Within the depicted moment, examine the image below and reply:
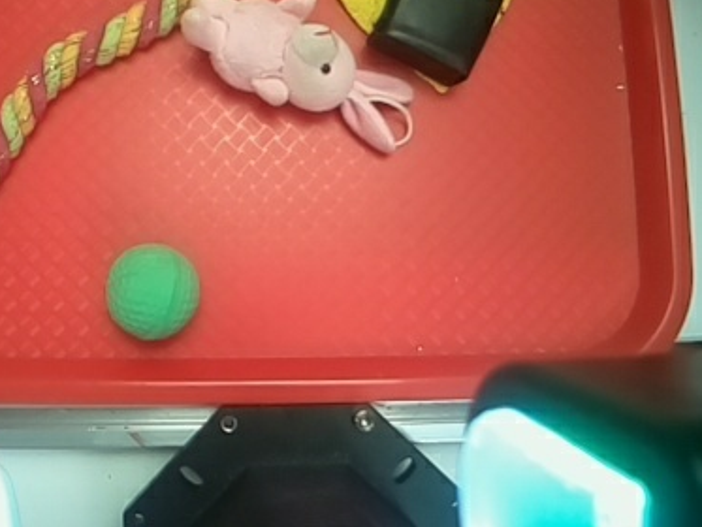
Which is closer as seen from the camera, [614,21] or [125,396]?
[125,396]

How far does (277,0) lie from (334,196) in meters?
0.100

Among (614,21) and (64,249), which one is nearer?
(64,249)

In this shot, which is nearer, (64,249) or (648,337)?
(64,249)

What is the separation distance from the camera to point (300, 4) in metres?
0.269

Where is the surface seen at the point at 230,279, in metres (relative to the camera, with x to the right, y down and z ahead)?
(-0.055, 0.008, 0.286)

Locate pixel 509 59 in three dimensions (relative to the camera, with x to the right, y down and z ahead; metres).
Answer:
(0.079, -0.101, 0.316)

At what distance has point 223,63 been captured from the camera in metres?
0.262

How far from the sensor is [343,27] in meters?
0.300

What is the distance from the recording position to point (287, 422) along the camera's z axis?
279 millimetres

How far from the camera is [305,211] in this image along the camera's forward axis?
0.963ft

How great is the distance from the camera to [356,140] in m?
0.300

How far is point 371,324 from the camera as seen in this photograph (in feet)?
0.976

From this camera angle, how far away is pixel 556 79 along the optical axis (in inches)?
12.59

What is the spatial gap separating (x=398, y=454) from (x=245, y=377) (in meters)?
0.075

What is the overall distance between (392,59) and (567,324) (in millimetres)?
153

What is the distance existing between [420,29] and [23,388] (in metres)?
0.240

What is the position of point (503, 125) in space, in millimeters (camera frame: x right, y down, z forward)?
(75, -67, 314)

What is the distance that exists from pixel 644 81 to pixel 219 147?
0.214 meters

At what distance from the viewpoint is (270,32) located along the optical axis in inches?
10.27

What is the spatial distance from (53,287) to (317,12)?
0.183 m
